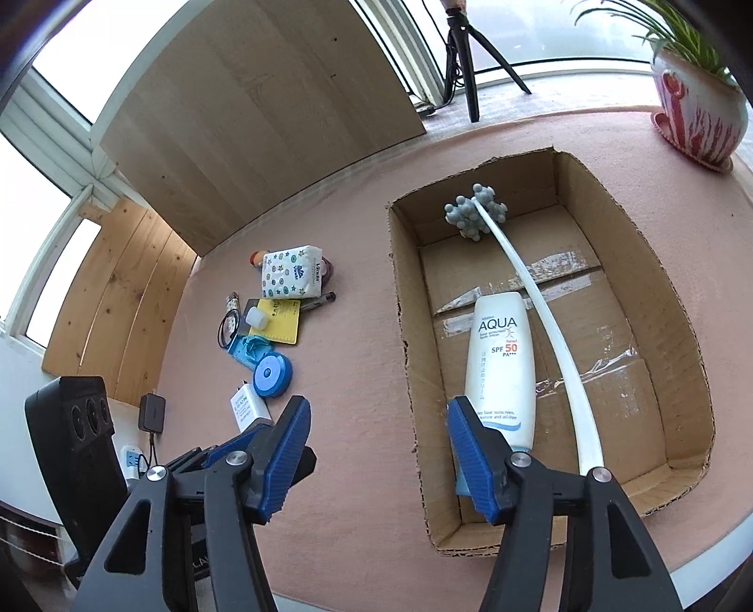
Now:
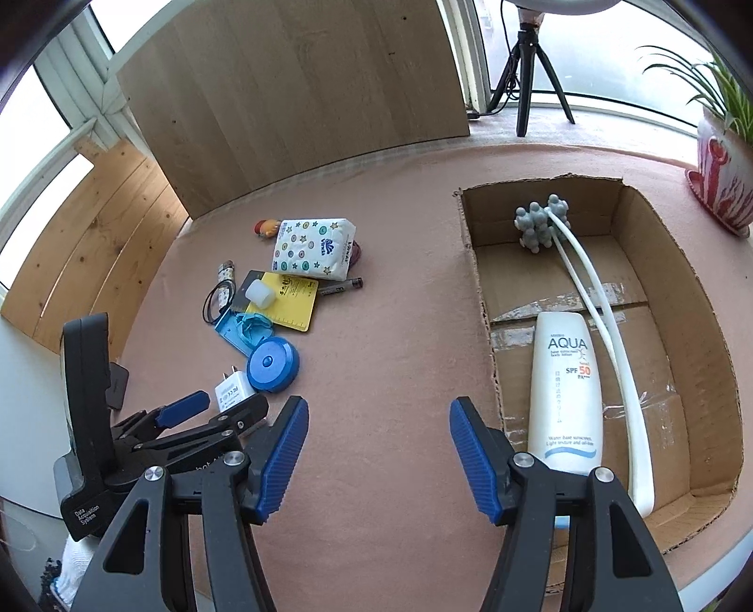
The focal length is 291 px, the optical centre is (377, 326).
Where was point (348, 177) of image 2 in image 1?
[321, 199]
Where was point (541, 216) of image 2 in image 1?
[467, 207]
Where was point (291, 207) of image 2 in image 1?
[278, 235]
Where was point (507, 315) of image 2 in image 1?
[449, 305]
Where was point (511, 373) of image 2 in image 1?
[455, 357]
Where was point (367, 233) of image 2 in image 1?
[338, 250]
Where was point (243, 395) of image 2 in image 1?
[251, 402]
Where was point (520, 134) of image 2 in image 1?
[474, 120]
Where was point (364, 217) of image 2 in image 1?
[334, 236]
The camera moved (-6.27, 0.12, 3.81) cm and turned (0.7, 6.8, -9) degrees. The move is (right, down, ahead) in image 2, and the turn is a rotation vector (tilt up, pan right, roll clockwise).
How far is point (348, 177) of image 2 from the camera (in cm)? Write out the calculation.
Same point in image 1: (321, 199)
Lens distortion: too large to triangulate
Estimated depth ≈ 36.8 cm
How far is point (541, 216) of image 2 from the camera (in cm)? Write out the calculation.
Same point in image 1: (467, 207)
Lens distortion: too large to triangulate
Estimated depth ≈ 18.1 cm
